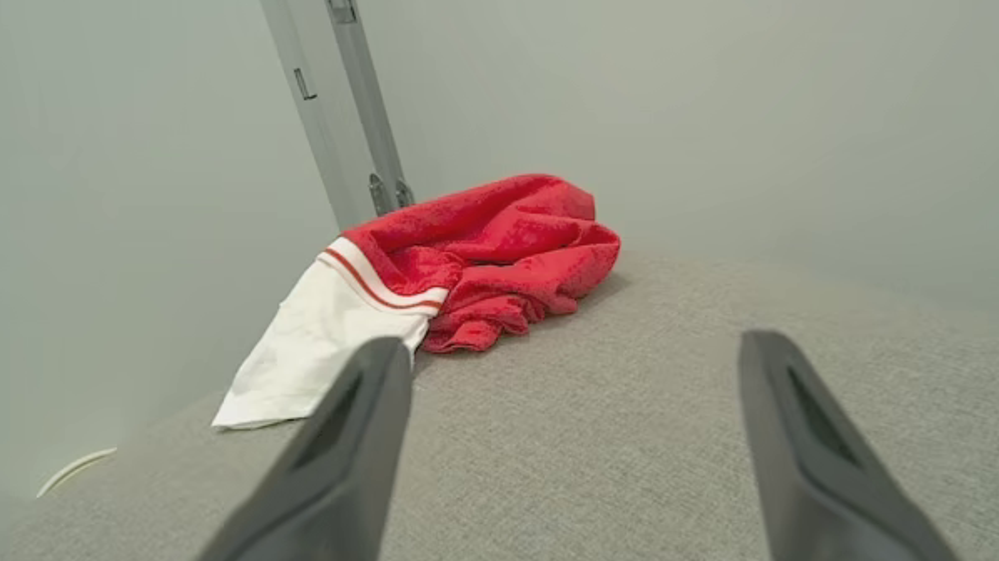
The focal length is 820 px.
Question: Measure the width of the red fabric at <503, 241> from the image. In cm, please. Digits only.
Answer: 12.2

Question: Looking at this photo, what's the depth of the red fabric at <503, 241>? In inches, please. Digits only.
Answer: 19.6

